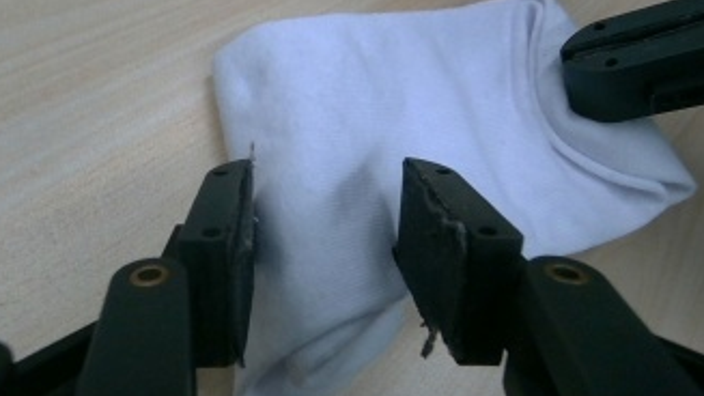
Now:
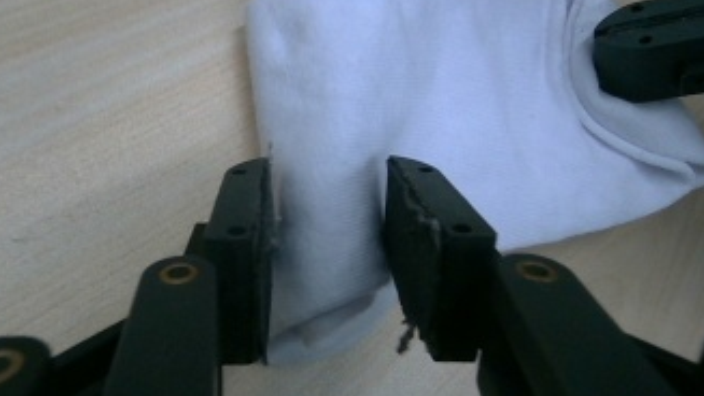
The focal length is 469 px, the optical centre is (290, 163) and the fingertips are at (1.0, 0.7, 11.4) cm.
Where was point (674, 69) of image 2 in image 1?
[643, 89]
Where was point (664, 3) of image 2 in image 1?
[626, 20]
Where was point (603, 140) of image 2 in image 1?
[575, 162]
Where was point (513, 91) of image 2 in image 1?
[480, 121]
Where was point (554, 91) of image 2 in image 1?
[523, 116]
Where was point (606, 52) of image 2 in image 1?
[573, 75]
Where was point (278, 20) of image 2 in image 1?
[242, 68]
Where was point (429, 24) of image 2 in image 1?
[391, 59]
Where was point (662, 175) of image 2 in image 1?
[636, 195]
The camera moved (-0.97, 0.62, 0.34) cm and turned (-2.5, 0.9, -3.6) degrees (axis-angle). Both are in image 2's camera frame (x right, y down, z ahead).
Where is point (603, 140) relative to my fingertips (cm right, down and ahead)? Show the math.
Same point in image 1: (575, 162)
Lens distortion: small
Without the rotation = (575, 162) rotated by (2.5, -0.9, 3.6) degrees = (565, 159)
Disparity in x = 565 − 603 = -38 px
Pixels from centre = 565 − 290 = 275 px
Depth = (focal length × move right − pixels from centre × move ahead) ÷ disparity = (469 × (-0.97) − 275 × 0.34) ÷ (-38) = (-454.93 − 93.5) ÷ (-38) = -548.43 ÷ (-38) = 14.4 cm
Right of the camera = (x − centre x) × depth ÷ focal length = (603 − 290) × 14.4 ÷ 469 = 9.6 cm
Down from the camera = (y − centre y) × depth ÷ focal length = (140 − 163) × 14.4 ÷ 469 = -0.7 cm
From the fingertips = (right, down, depth) − fingertips = (9.6, -0.7, 14.4) − (1.0, 0.7, 11.4) = (8.6, -1.4, 3.0) cm
Is that point where the fingertips would close? no
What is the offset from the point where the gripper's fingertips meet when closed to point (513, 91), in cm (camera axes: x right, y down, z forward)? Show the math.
Same point in image 1: (480, 121)
Lens distortion: small
Without the rotation = (480, 121) rotated by (2.5, -0.9, 3.6) degrees = (475, 112)
Disparity in x = 475 − 513 = -38 px
Pixels from centre = 475 − 290 = 185 px
Depth = (focal length × move right − pixels from centre × move ahead) ÷ disparity = (469 × (-0.97) − 185 × 0.34) ÷ (-38) = (-454.93 − 62.9) ÷ (-38) = -517.83 ÷ (-38) = 13.6 cm
Right of the camera = (x − centre x) × depth ÷ focal length = (513 − 290) × 13.6 ÷ 469 = 6.5 cm
Down from the camera = (y − centre y) × depth ÷ focal length = (91 − 163) × 13.6 ÷ 469 = -2.1 cm
From the fingertips = (right, down, depth) − fingertips = (6.5, -2.1, 13.6) − (1.0, 0.7, 11.4) = (5.5, -2.8, 2.2) cm
Is that point where the fingertips would close? no
